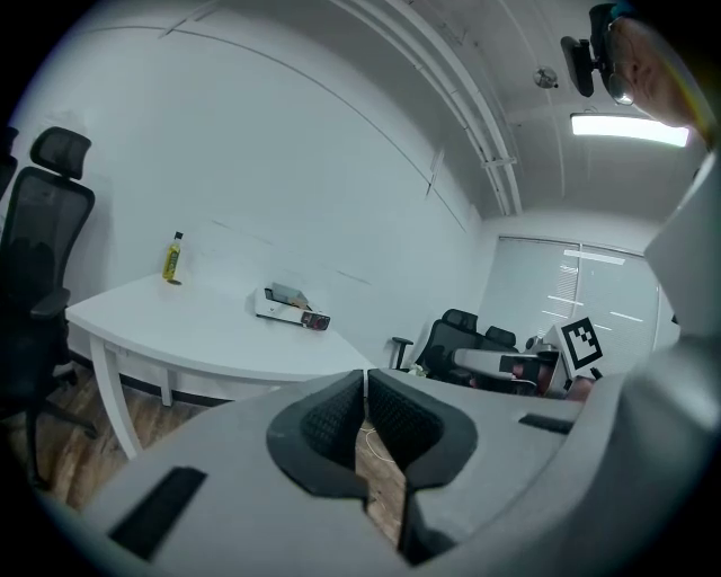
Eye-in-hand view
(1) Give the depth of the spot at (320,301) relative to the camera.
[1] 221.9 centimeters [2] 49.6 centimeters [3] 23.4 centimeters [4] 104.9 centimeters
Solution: [4]
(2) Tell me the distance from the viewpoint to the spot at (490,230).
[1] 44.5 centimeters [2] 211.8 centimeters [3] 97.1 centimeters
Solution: [2]
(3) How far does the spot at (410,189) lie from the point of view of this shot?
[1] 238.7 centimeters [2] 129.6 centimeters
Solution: [2]
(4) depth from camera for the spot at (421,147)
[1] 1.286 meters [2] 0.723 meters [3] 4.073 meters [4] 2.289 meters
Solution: [1]
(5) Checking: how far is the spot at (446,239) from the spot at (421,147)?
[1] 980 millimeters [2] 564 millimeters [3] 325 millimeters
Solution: [1]
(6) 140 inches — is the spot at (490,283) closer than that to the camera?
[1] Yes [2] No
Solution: [1]
